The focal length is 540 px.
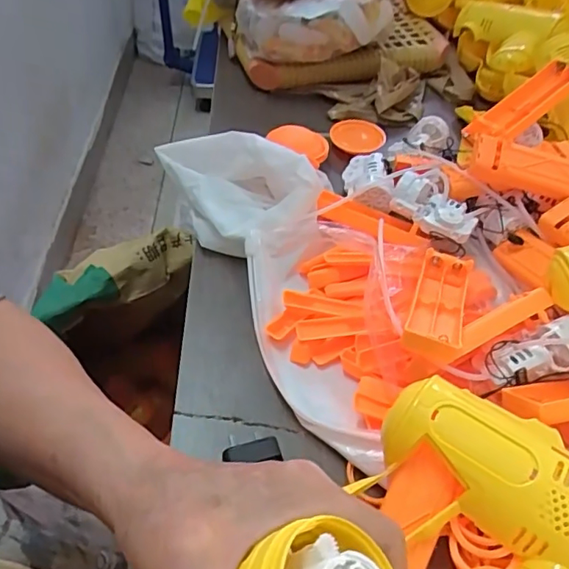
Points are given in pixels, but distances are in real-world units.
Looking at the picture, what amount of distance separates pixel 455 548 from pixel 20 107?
1323 mm

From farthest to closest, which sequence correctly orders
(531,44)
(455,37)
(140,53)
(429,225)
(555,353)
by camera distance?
(140,53) > (455,37) > (531,44) > (429,225) > (555,353)

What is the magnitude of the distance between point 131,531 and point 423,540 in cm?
16.0

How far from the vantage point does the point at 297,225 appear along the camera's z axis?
0.415 meters

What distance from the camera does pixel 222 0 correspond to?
65.6 centimetres

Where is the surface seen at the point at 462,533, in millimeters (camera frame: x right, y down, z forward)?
(93, 130, 281)

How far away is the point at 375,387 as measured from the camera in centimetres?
34.7

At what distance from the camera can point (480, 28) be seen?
2.080 feet

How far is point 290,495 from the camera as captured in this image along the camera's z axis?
0.647 feet

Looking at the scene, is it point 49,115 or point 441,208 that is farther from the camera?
point 49,115

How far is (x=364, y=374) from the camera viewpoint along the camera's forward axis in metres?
0.354

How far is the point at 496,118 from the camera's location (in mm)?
463

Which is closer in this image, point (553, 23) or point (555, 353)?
point (555, 353)

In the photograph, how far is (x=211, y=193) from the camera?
0.441 meters

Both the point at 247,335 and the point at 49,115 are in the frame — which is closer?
the point at 247,335

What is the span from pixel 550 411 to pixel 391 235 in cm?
17.4

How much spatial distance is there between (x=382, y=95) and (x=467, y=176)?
18.5 cm

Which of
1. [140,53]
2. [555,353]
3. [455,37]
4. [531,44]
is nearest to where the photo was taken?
[555,353]

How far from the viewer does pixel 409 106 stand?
23.19 inches

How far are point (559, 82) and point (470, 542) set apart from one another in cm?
38.4

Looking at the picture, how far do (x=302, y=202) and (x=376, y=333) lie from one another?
11.9 centimetres

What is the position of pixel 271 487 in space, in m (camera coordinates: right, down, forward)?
(-0.005, 0.075, 0.199)

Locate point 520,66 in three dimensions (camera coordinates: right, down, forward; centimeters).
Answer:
(24.0, -22.2, 55.1)
